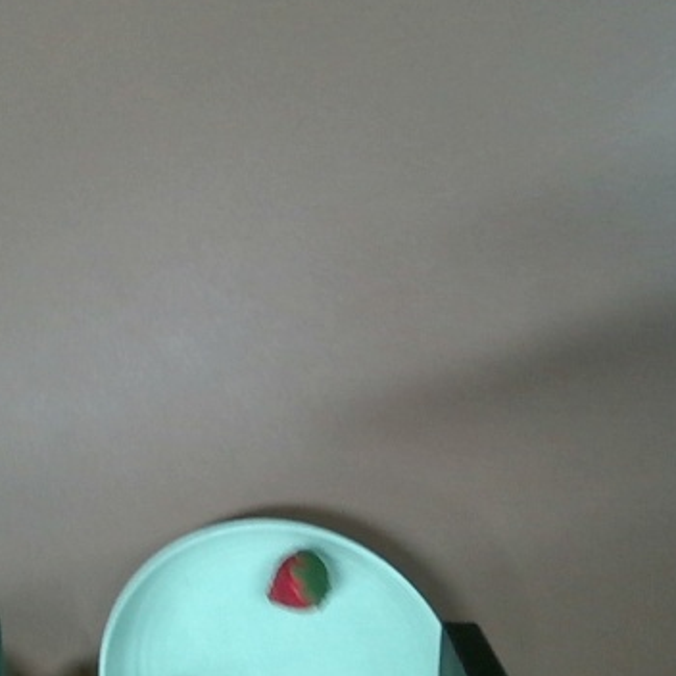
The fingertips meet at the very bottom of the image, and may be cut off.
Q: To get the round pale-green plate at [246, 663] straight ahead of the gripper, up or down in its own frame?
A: down
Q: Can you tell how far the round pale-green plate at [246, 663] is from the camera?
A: 42.0 centimeters
